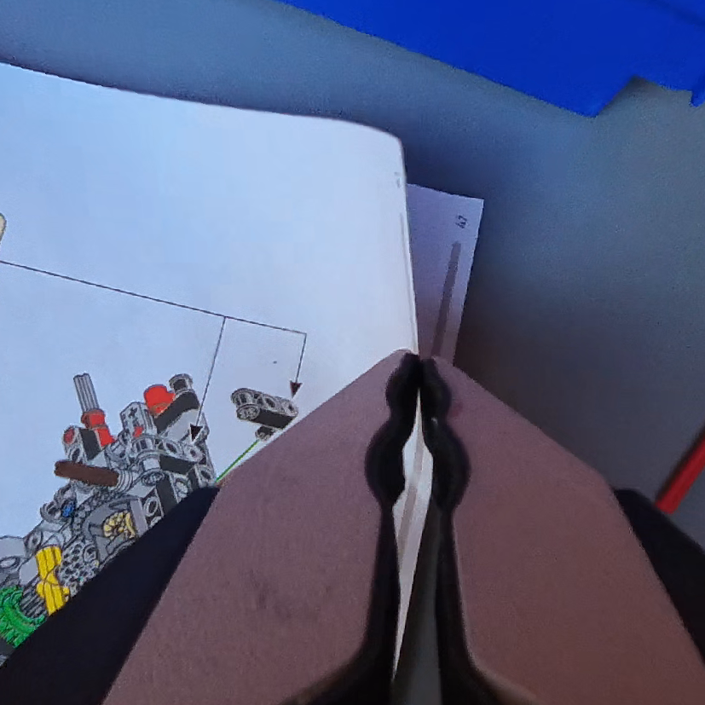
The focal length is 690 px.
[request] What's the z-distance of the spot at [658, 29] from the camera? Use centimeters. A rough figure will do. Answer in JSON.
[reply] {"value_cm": 17}
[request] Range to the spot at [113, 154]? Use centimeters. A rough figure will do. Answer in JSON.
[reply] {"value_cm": 19}
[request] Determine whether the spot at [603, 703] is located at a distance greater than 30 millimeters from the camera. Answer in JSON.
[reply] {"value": true}
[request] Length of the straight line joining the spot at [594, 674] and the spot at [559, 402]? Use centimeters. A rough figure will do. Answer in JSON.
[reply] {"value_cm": 12}
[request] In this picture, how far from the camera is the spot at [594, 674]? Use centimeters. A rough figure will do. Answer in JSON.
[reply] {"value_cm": 6}
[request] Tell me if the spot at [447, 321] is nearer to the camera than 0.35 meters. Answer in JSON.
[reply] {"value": true}
